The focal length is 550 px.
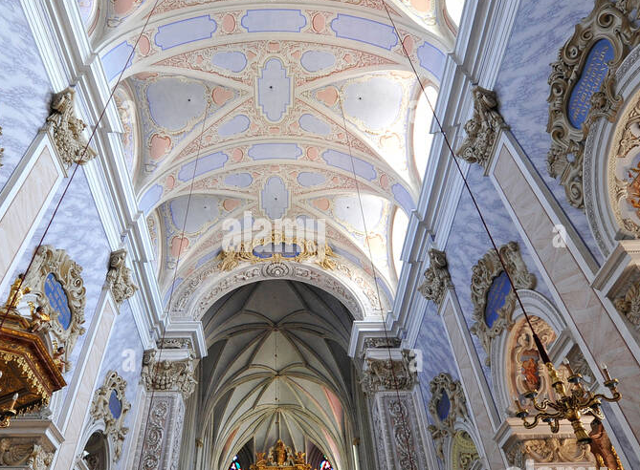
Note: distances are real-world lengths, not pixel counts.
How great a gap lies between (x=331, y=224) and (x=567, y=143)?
849 cm

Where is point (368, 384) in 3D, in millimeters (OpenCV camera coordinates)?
(1103, 3566, 12705)

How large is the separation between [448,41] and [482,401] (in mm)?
5512

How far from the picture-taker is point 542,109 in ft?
22.0

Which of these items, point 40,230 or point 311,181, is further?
point 311,181

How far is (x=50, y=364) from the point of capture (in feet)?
15.1

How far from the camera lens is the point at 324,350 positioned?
19734 mm

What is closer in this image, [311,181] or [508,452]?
[508,452]

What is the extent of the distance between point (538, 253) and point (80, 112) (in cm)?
670

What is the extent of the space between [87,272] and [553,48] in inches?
283

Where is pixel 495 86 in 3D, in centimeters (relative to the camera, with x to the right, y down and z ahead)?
(230, -194, 775)

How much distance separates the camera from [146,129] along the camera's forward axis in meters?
11.2

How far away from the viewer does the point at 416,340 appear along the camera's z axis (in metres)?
11.8

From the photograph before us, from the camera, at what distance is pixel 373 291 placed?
14163 mm

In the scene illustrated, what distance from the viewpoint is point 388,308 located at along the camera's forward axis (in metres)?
13.9

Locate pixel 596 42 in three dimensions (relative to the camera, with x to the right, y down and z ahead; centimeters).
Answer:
(271, -187, 588)

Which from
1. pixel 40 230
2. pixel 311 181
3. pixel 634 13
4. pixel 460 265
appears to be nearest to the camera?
pixel 634 13

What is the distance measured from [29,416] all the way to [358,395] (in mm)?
11316

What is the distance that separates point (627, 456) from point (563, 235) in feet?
7.37

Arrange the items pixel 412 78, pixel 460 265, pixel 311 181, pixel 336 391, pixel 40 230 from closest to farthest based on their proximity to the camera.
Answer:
1. pixel 40 230
2. pixel 460 265
3. pixel 412 78
4. pixel 311 181
5. pixel 336 391

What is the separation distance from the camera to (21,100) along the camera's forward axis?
667 centimetres

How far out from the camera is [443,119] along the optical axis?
8960mm

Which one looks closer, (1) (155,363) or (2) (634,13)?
(2) (634,13)
